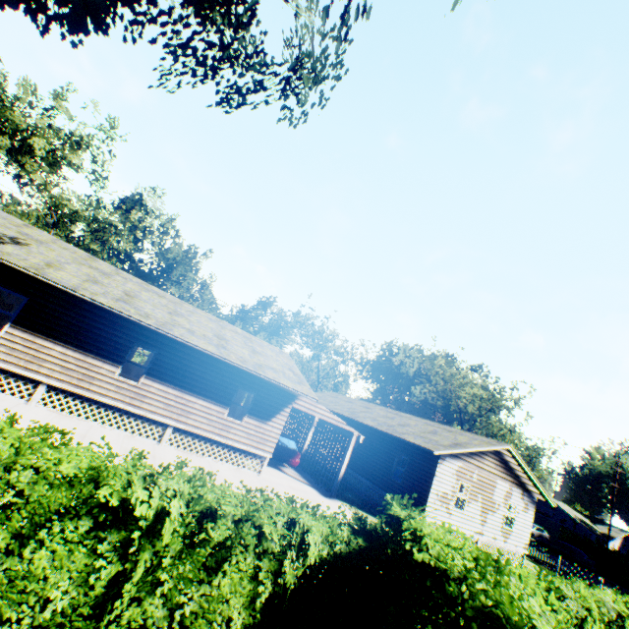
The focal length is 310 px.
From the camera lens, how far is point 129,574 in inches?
170

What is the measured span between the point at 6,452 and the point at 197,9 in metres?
12.6

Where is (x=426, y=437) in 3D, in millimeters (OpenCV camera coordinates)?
(6900, 7629, 19453)

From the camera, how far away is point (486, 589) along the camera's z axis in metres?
4.13

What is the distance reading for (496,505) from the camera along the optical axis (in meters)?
19.7

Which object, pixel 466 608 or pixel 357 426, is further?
pixel 357 426

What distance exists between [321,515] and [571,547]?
41.5m

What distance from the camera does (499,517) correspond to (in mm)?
19766

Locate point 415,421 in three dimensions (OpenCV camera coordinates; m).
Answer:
(7.91, 8.38, 24.70)

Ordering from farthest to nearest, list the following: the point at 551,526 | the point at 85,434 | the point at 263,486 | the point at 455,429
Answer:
the point at 551,526 → the point at 455,429 → the point at 263,486 → the point at 85,434

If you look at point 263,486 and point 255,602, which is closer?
point 255,602

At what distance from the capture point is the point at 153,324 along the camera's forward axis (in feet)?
42.2

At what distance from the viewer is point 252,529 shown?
4914mm

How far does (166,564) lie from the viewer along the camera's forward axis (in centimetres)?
446

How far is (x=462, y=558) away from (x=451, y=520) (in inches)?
612

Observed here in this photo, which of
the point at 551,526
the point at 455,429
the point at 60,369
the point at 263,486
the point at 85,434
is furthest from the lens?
the point at 551,526

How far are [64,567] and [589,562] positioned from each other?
45105mm

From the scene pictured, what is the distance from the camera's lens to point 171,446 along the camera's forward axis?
13992 millimetres

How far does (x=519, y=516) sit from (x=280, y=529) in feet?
75.5

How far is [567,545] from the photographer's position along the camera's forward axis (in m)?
32.2

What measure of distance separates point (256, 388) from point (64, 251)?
11510 mm

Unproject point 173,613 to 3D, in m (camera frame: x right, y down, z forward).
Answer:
(-2.04, 4.33, 4.55)
